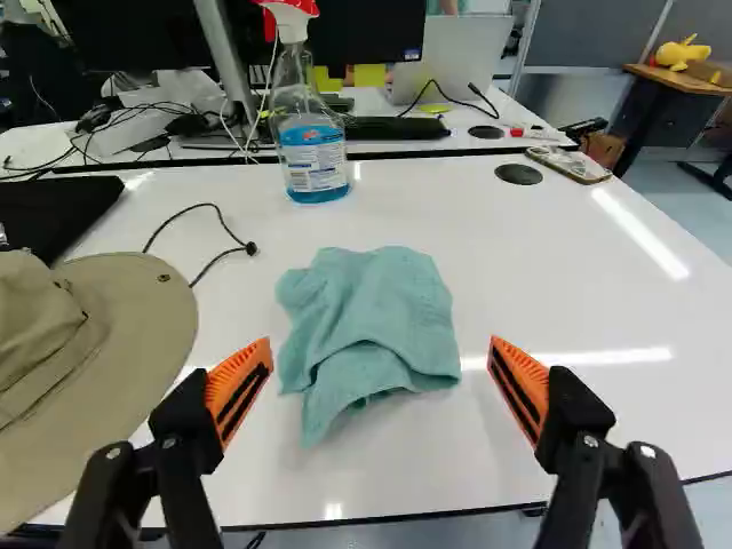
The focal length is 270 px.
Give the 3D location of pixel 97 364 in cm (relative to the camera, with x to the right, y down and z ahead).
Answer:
(-25.1, 7.1, 24.1)

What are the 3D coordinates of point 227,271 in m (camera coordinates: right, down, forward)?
(-0.196, -0.018, 0.360)

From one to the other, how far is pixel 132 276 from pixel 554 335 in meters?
0.506

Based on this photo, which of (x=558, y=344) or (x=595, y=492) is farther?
(x=558, y=344)

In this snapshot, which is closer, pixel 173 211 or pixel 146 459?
pixel 146 459

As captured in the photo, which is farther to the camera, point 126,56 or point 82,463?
point 126,56

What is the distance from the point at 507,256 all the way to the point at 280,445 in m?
0.343

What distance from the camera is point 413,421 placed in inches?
8.93

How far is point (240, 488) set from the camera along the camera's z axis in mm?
197

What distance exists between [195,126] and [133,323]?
561 mm

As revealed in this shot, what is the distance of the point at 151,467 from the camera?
101 millimetres

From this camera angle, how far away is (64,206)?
0.383 meters

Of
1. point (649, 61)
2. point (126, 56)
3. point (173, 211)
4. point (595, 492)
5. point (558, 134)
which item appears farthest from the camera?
point (649, 61)

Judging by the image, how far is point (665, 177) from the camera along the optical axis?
83.55 inches

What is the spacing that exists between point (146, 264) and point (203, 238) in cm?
7.9

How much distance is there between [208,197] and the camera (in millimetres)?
492

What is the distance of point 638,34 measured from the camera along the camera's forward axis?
147.0 cm

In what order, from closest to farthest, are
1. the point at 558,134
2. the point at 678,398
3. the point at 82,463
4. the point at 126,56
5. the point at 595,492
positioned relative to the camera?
the point at 595,492
the point at 82,463
the point at 678,398
the point at 126,56
the point at 558,134

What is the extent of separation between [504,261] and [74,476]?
45.4cm

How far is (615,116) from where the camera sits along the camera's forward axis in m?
1.805

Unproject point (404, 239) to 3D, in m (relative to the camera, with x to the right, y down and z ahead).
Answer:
(0.042, -0.067, 0.404)

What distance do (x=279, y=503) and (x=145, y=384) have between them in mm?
151

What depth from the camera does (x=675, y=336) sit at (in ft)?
0.924
